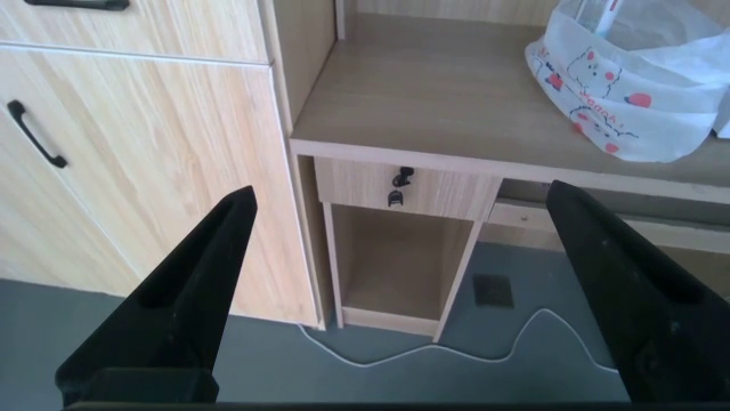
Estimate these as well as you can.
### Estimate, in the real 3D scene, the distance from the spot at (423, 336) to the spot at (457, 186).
57.6 centimeters

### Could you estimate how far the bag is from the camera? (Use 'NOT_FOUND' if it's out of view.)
46.8 centimeters

